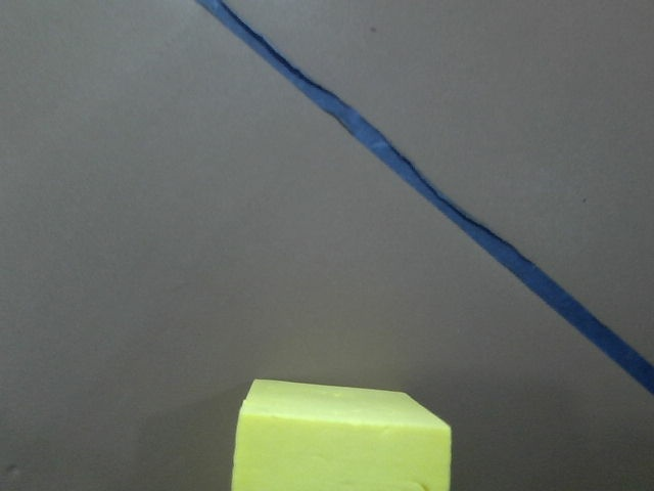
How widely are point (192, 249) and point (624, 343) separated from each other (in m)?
0.187

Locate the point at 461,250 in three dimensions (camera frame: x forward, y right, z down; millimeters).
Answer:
(203, 57, 1)

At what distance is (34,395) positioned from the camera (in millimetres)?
185

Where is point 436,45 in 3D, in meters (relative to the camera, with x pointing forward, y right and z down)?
(0.214, 0.049, -0.091)

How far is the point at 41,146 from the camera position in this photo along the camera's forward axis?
0.197 metres

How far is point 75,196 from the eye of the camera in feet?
0.641

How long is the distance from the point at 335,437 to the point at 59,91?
179 millimetres

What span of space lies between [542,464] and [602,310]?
0.069 meters

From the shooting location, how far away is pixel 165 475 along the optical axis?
184mm

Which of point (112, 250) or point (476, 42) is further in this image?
point (476, 42)

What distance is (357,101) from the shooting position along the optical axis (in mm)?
208

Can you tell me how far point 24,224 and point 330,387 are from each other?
0.461 feet

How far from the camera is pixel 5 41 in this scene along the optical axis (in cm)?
20.1

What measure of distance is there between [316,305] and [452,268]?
60 millimetres

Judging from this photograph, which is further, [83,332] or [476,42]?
[476,42]

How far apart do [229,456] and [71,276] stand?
96mm

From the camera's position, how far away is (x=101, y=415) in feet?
0.608

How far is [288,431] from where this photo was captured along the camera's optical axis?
0.429 feet

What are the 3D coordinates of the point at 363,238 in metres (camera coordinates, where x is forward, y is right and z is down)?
(0.201, 0.015, -0.004)

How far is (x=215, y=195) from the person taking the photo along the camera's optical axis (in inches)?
7.83
